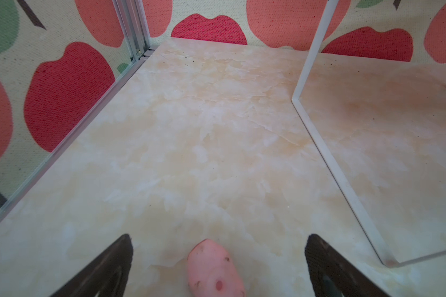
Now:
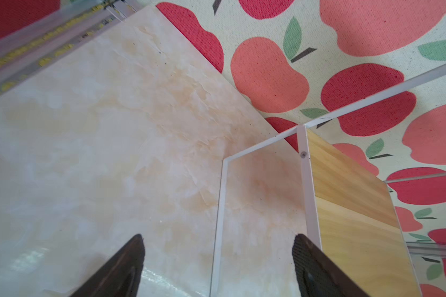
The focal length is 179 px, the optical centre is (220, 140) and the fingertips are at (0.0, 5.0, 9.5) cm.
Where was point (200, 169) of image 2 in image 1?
[269, 117]
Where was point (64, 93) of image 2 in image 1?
[124, 110]
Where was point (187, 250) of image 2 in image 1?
[300, 198]
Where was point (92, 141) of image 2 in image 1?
[155, 131]
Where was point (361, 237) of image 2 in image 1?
out of view
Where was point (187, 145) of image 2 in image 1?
[242, 103]
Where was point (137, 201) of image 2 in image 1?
[213, 162]
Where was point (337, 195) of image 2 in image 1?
out of view
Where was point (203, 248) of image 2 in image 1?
[323, 191]
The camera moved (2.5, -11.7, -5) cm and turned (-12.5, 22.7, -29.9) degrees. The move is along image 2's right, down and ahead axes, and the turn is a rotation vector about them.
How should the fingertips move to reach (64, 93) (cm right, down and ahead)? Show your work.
In image 1: (124, 110)
Lens distortion: small
Without the rotation = (124, 110) rotated by (12.5, -22.7, 29.9) degrees = (44, -44)
Parallax in y = -44 - 93 = -137 px
Pixels from centre = -44 - 140 = -184 px
Depth = (focal length * move down - pixels from centre * move ahead) / parallax = (179 * (-11.7) - (-184) * (-5)) / (-137) = (-2094.3 - 920) / (-137) = -3014.3 / (-137) = 22.0 cm
Right of the camera ~ -19.2 cm
Down from the camera ~ -5.3 cm
Offset = (right, down, depth) - fingertips = (-19.2, -5.3, 22.0) - (0.0, 5.0, 9.5) = (-19.2, -10.3, 12.5) cm
Is that point where the fingertips would close? no
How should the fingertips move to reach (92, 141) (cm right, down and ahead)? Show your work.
In image 1: (155, 131)
Lens distortion: small
Without the rotation = (155, 131) rotated by (12.5, -22.7, 29.9) degrees = (82, 19)
Parallax in y = 19 - 141 = -122 px
Pixels from centre = 19 - 140 = -121 px
Depth = (focal length * move down - pixels from centre * move ahead) / parallax = (179 * (-11.7) - (-121) * (-5)) / (-122) = (-2094.3 - 605) / (-122) = -2699.3 / (-122) = 22.1 cm
Right of the camera = (x - centre x) * depth / focal length = (92 - 220) * 22.1 / 179 = -15.8 cm
Down from the camera = (y - centre y) * depth / focal length = (141 - 140) * 22.1 / 179 = 0.1 cm
Offset = (right, down, depth) - fingertips = (-15.8, 0.1, 22.1) - (0.0, 5.0, 9.5) = (-15.8, -4.9, 12.6) cm
Is that point where the fingertips would close? no
